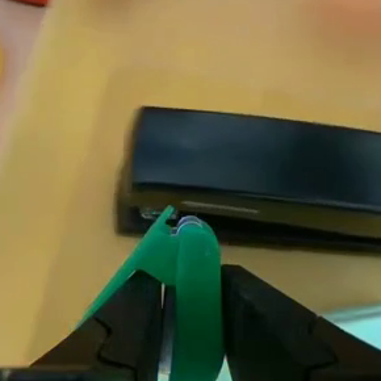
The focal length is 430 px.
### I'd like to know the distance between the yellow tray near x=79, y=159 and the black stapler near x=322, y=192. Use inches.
4

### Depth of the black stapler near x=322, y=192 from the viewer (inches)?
5

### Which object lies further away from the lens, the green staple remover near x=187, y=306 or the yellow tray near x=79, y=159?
yellow tray

